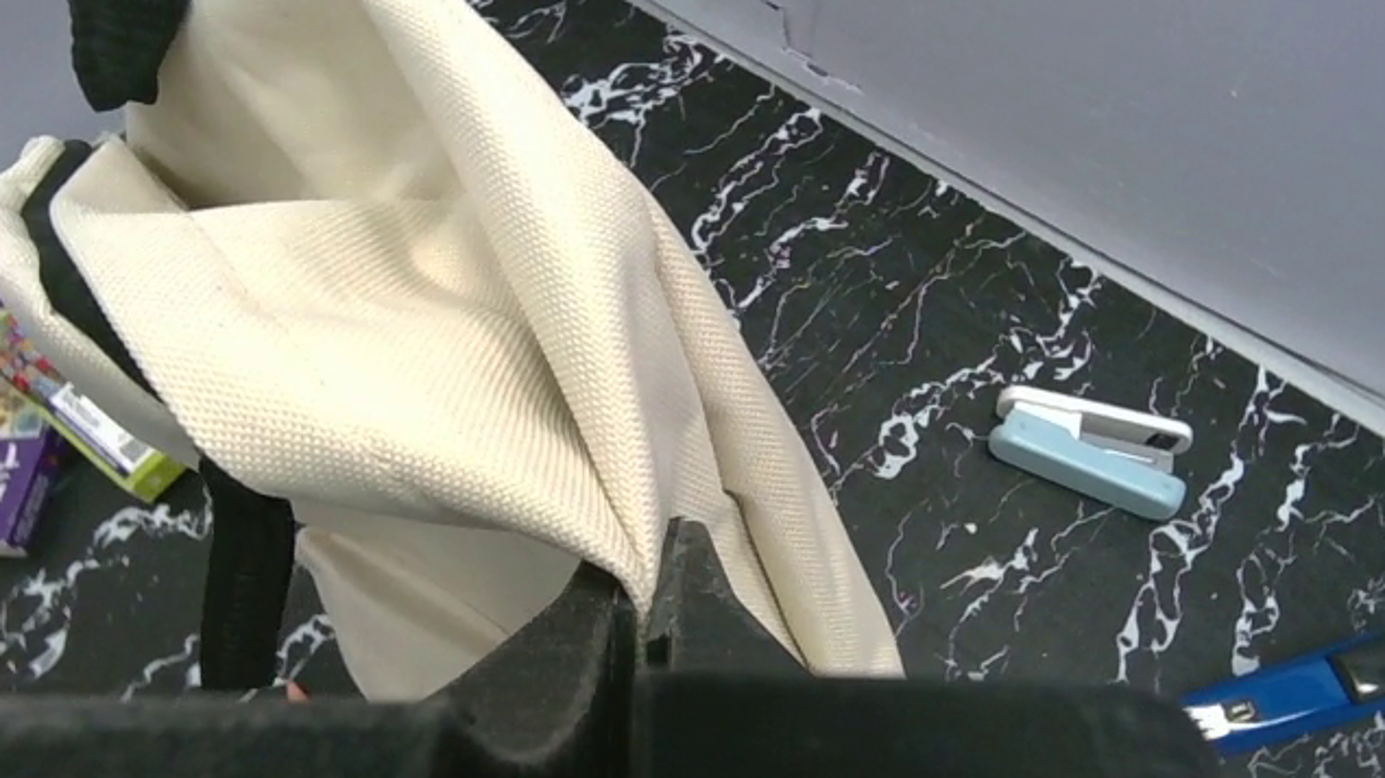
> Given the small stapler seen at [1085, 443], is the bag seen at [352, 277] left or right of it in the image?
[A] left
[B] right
A
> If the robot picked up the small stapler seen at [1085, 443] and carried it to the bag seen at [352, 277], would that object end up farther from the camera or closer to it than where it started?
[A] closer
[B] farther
A
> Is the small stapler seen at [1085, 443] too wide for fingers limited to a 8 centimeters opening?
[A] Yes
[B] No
B
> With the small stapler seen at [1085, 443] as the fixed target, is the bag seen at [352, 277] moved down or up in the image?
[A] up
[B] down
B
